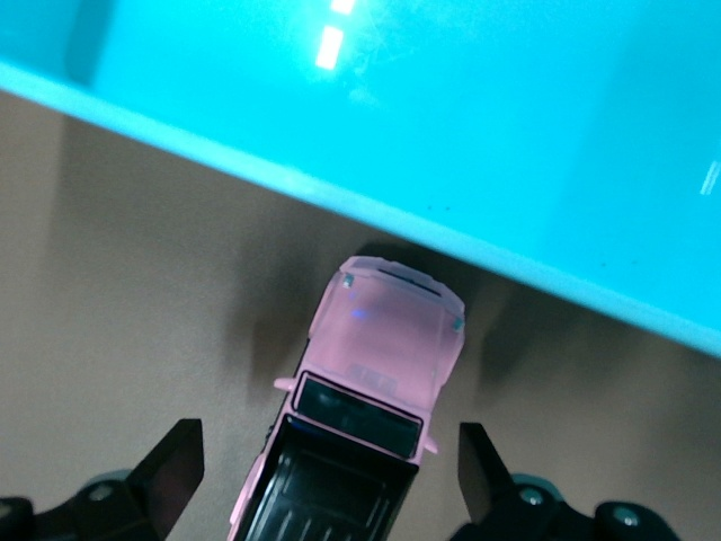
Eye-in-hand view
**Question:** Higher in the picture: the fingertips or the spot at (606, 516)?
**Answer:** the fingertips

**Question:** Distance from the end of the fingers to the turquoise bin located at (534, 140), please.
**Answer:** 5.2 in

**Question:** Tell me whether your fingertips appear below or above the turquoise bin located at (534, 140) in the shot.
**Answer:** below

